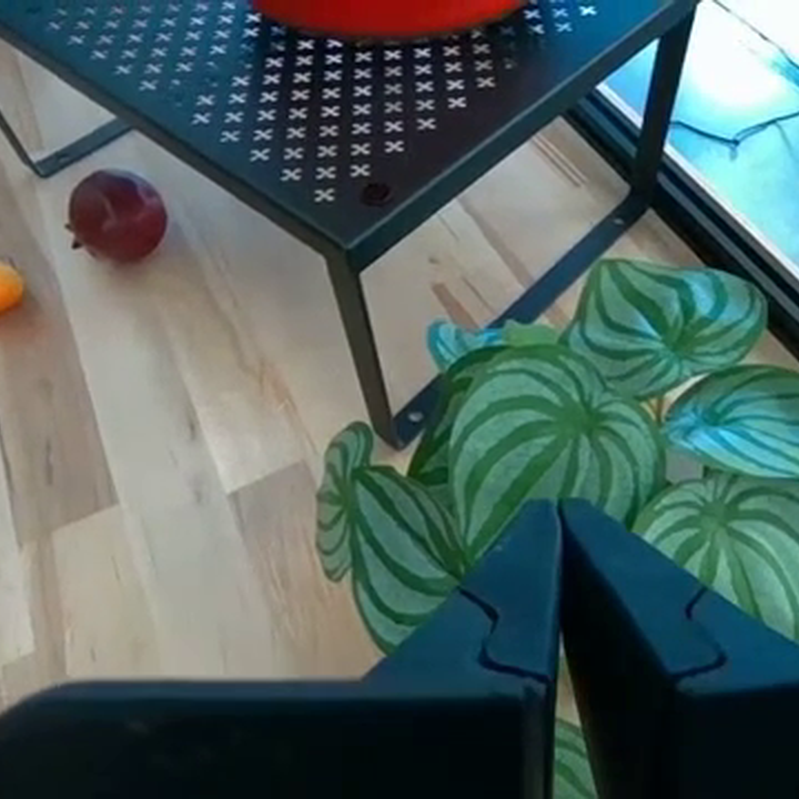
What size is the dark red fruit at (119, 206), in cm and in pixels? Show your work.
Real span ≈ 4.8 cm
Edge pixels: (105, 259), (129, 173)
Span in the image = √((129 − 105)² + (259 − 173)²) = 89 px
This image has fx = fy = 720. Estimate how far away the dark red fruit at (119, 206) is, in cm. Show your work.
Depth = focal length × real span ÷ span in the image = 720 × 4.8 ÷ 89 = 38.8 cm
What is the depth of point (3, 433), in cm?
34.3
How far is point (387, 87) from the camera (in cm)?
26.5
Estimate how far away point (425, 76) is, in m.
0.269
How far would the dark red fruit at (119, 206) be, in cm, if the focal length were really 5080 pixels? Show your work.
Depth = focal length × real span ÷ span in the image = 5080 × 4.8 ÷ 89 = 274.0 cm
